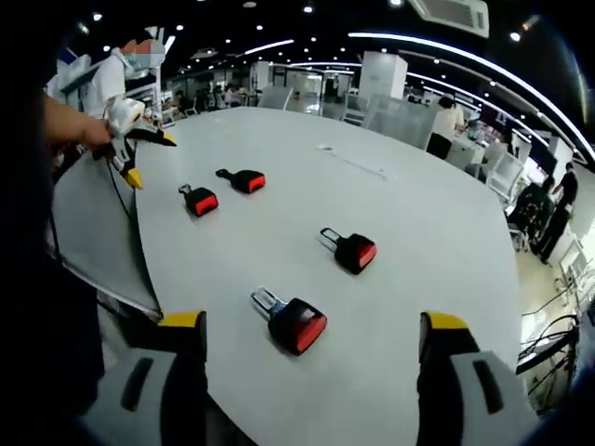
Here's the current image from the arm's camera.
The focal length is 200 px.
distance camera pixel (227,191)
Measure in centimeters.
39.6 cm
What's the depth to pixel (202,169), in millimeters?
484 mm
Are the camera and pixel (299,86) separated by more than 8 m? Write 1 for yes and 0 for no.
0
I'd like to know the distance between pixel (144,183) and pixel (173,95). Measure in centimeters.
642.4 cm
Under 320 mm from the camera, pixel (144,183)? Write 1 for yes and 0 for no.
0
